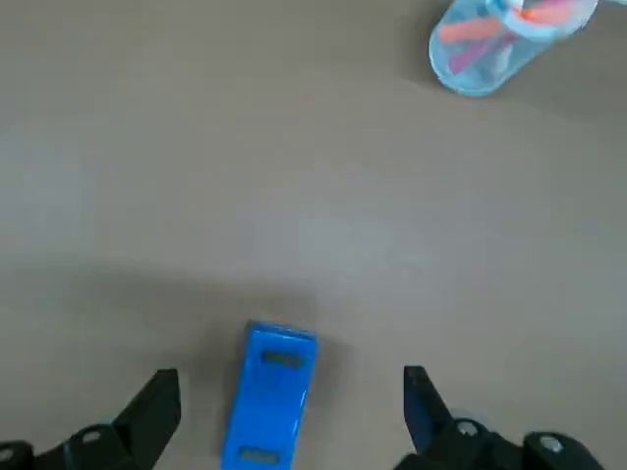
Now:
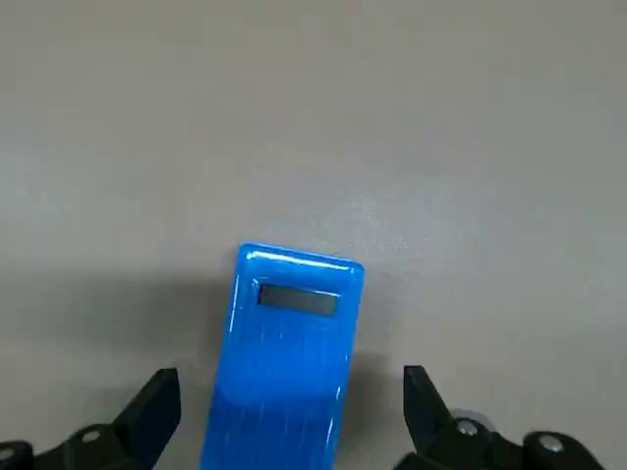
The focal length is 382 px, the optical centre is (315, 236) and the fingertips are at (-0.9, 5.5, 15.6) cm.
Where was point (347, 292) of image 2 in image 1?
[309, 355]
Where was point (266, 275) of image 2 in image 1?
[266, 344]
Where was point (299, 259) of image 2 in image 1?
[284, 335]
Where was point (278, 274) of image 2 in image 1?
[272, 344]
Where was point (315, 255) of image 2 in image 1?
[293, 333]
